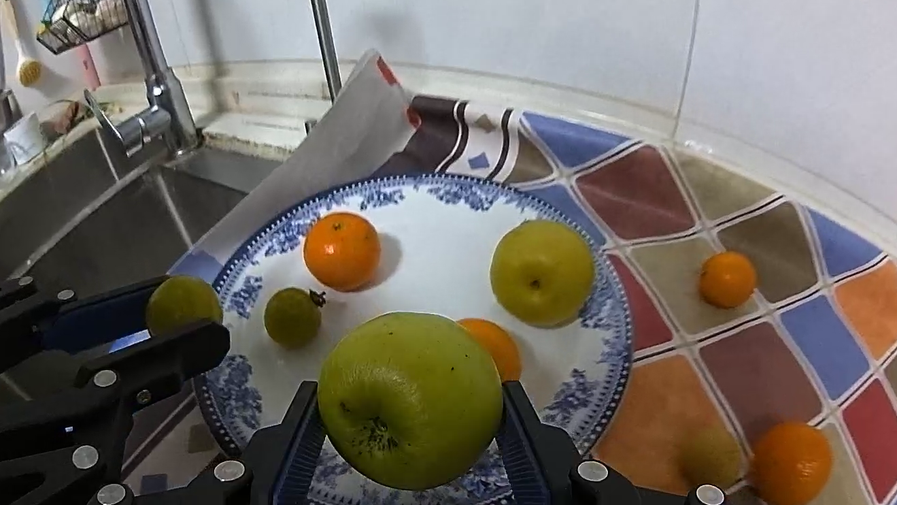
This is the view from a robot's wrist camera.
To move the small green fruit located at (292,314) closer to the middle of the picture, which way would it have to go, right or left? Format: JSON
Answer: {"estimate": "right"}
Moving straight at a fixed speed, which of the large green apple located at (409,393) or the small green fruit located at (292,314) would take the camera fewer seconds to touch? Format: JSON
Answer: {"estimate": "the large green apple"}
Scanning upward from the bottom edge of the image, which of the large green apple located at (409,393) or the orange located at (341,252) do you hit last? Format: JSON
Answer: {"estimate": "the orange"}
